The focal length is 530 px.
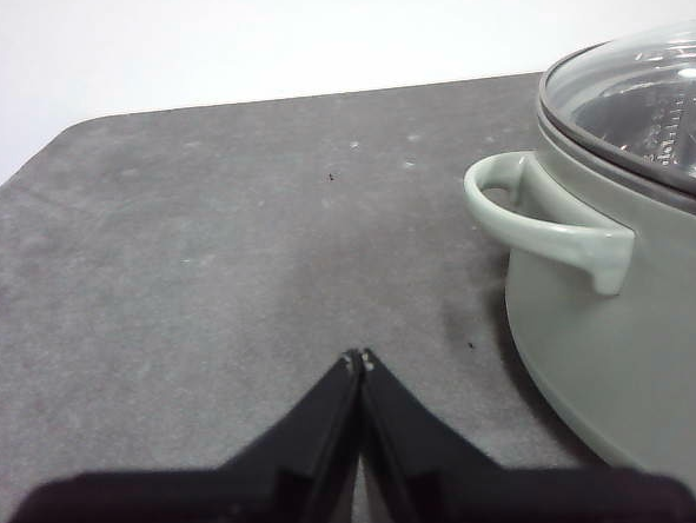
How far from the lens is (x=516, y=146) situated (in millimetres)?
538

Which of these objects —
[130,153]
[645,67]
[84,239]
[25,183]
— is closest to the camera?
[645,67]

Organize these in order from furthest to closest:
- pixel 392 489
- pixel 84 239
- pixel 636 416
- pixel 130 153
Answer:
pixel 130 153, pixel 84 239, pixel 636 416, pixel 392 489

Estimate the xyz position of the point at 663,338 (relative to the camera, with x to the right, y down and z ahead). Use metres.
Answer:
(0.100, 0.024, 0.169)

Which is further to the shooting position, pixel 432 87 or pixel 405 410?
pixel 432 87

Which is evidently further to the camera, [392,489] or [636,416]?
[636,416]

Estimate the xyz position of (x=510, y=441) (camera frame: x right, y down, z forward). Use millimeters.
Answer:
(76, 84, 250)

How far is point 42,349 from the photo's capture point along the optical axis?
342 millimetres

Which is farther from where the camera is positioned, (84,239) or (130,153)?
(130,153)

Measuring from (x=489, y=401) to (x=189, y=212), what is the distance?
323mm

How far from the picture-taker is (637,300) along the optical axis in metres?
0.172

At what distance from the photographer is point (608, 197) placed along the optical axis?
17.6 cm

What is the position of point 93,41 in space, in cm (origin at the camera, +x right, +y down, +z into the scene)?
(-33.9, -29.4, 72.3)

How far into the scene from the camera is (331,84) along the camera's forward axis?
76.2cm

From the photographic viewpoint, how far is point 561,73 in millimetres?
257

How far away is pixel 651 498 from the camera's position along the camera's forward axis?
0.053 m

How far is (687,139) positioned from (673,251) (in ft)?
0.577

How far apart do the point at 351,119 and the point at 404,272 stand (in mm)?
340

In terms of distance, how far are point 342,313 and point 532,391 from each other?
12.4cm

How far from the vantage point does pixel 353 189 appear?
19.36 inches

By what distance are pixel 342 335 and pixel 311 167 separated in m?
0.262

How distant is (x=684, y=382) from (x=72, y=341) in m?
0.333

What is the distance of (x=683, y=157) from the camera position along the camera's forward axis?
0.295 metres
